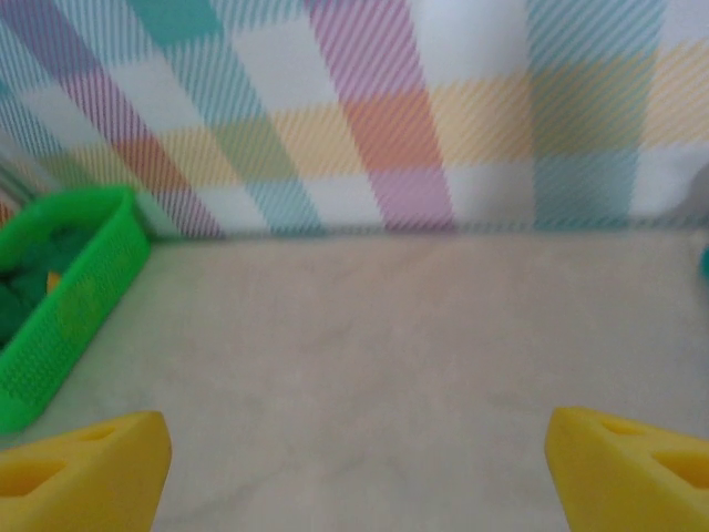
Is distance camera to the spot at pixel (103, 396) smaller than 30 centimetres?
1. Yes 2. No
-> 2.
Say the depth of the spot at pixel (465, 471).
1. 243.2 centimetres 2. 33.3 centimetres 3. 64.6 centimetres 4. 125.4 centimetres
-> 2.
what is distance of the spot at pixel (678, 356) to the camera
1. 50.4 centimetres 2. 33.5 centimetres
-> 2.
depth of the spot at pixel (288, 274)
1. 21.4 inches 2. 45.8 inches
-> 1.
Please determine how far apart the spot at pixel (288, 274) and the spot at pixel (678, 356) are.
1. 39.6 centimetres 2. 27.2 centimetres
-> 1.
